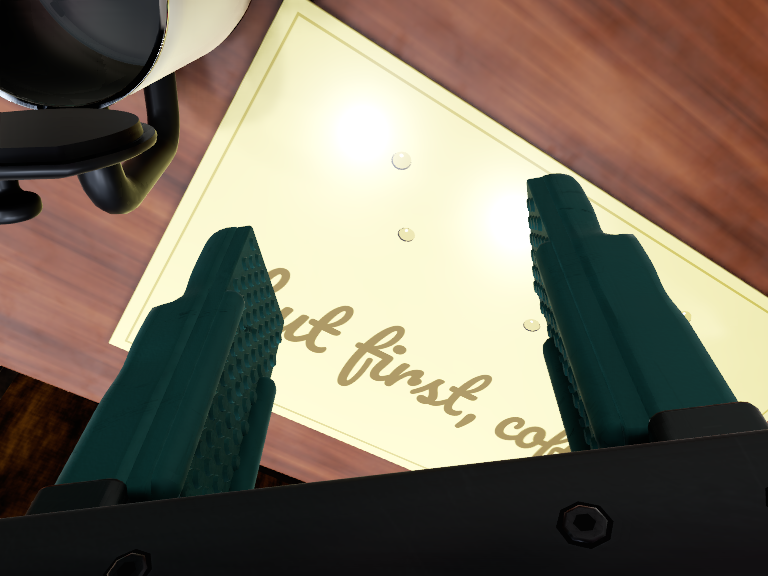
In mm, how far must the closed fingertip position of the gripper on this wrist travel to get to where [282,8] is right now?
402

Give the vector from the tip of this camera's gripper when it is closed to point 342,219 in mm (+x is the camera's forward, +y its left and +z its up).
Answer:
(435, 40, 53)

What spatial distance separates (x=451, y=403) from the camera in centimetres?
71.1

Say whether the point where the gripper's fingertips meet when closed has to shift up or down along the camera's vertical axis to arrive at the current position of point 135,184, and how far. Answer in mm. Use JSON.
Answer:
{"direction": "up", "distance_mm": 55}

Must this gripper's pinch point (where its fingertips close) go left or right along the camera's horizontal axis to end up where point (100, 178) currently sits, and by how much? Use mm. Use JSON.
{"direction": "left", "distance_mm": 158}

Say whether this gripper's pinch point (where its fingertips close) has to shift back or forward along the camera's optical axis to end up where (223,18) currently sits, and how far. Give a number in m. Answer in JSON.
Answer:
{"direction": "forward", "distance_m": 0.266}

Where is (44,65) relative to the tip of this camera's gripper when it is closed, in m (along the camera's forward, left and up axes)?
(0.239, 0.204, 0.124)

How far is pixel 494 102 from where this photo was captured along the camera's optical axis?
541mm

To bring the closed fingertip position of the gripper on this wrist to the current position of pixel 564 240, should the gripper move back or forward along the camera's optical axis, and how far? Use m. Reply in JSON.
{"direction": "back", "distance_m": 0.035}

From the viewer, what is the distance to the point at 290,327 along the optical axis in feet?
2.133

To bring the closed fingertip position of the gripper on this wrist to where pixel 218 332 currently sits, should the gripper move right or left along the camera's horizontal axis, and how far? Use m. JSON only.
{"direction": "left", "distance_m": 0.032}

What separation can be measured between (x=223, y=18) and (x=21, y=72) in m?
0.123

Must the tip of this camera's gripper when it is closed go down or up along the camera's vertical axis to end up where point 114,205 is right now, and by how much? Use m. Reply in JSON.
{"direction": "up", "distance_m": 0.040}

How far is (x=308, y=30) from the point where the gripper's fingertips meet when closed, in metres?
0.400

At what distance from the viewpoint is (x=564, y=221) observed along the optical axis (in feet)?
0.404

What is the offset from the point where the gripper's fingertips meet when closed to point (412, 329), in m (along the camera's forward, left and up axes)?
(0.503, -0.025, -0.049)

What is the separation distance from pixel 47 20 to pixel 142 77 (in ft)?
0.570

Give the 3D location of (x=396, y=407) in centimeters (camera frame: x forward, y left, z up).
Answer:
(71.1, -1.3, -12.8)

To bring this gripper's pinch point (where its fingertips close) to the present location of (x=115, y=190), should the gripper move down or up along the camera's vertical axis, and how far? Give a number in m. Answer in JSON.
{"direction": "up", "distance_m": 0.047}

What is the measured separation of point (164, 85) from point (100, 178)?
0.467 ft
